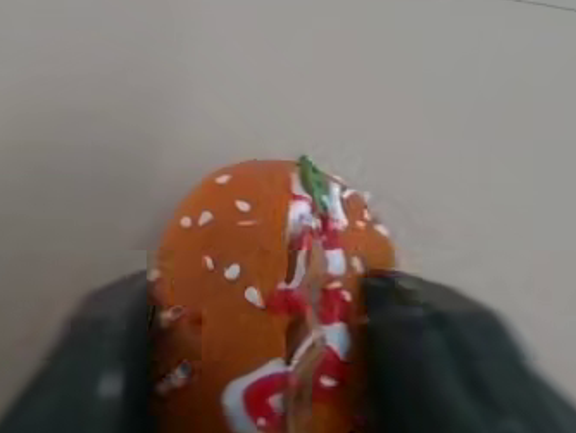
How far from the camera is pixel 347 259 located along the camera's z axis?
0.309 ft

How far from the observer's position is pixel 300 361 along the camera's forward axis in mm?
78

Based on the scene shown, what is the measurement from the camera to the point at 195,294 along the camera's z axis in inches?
3.39

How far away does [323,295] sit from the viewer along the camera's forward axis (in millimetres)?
86

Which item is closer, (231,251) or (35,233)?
(231,251)

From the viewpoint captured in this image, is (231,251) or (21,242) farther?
(21,242)

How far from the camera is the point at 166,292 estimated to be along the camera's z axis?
0.290 ft

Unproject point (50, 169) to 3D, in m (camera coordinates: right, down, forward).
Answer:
(-0.049, -0.010, 0.135)

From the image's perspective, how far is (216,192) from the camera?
9.8 centimetres

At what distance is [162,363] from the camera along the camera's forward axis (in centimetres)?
8.1

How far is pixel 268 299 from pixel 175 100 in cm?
8.6

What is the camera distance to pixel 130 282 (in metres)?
0.09

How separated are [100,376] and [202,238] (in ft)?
0.10

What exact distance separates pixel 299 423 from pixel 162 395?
0.055ft

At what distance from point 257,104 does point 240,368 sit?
0.10m

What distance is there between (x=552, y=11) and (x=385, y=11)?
0.06m

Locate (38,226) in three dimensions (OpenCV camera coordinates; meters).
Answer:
(-0.048, 0.002, 0.125)

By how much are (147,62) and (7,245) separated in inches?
2.43

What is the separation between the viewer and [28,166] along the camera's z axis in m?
0.13

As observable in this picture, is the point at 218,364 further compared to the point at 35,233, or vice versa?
the point at 35,233

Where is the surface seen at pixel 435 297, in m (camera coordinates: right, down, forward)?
(0.017, 0.010, 0.082)
